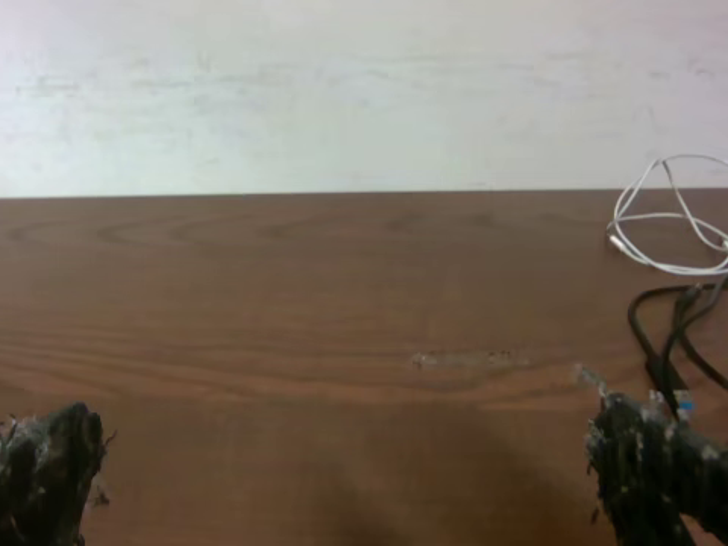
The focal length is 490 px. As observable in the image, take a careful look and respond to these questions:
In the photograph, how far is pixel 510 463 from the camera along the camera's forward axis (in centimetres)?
28.3

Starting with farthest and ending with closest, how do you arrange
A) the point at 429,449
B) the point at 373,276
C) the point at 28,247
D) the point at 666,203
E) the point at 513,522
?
the point at 666,203, the point at 28,247, the point at 373,276, the point at 429,449, the point at 513,522

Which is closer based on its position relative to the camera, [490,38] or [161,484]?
[161,484]

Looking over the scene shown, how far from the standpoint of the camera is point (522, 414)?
31.2 cm

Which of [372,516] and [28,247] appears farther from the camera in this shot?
[28,247]

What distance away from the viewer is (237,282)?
450 mm

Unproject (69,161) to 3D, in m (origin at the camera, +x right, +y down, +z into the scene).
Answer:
(-0.379, -0.143, 0.606)

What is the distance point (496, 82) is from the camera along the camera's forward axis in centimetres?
54.5

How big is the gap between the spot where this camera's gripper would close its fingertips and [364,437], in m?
0.215

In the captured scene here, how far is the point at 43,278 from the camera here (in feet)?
1.519

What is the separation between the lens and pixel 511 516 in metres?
0.256

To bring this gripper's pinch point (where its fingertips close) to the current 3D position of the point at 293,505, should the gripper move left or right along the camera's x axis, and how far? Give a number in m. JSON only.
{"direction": "left", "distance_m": 0.032}

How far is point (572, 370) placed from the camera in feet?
1.130

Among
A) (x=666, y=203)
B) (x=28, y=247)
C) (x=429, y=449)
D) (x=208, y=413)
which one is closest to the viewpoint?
(x=429, y=449)

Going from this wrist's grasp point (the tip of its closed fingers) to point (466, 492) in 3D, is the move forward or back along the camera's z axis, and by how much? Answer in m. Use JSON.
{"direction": "forward", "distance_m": 0.173}

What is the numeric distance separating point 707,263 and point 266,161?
1.537ft

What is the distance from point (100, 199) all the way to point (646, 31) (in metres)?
0.661

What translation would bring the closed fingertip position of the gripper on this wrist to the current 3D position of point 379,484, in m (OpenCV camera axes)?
(0.014, 0.082, 0.178)

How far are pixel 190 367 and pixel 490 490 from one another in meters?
0.218

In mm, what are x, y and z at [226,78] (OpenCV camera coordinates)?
(-156, -221, 548)

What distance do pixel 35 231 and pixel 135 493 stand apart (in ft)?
1.377

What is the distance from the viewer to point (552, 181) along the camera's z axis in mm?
600

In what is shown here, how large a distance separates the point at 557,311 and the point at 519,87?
27.7cm

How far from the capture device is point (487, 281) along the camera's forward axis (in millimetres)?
443

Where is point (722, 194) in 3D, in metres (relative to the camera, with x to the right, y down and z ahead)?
(0.407, -0.089, 0.579)

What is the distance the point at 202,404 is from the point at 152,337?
93 mm
